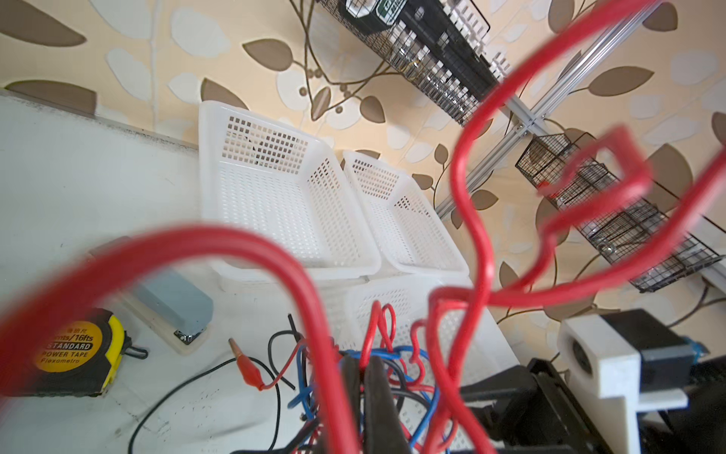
The distance from the camera to the spot at (416, 123) is 67.1 centimetres.
The distance from the spot at (284, 94) to the spot at (617, 30) is 83.2 centimetres.
The distance from the camera to the spot at (617, 30) is 63.5 centimetres.
Along the camera's viewing axis, the spot at (284, 94) is 51.8 centimetres out.
The distance from the camera to the spot at (511, 37) is 58.1 centimetres.
Seen from the camera, the spot at (265, 423) lies at a depth of 29.7 centimetres.
